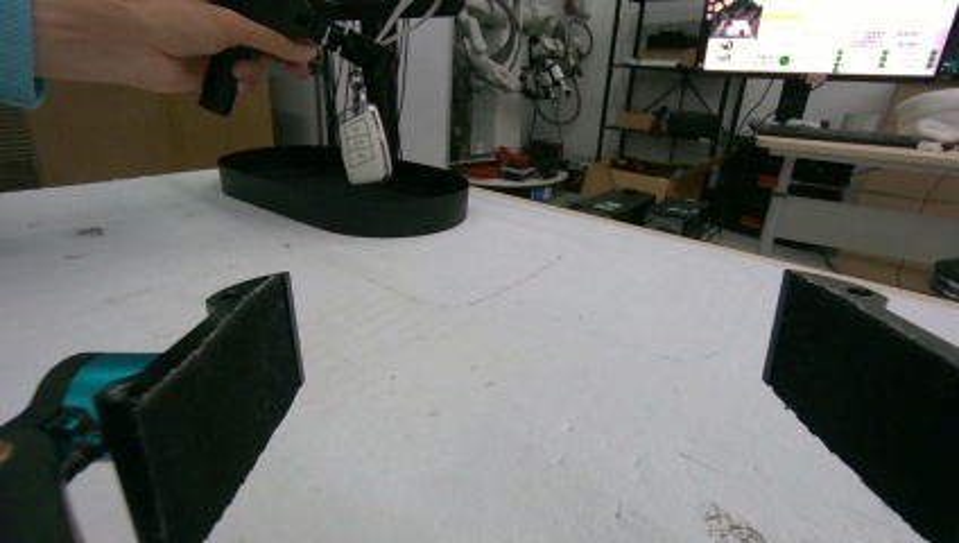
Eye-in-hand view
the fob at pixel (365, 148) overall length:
6 centimeters.
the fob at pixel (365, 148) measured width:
4 centimeters.
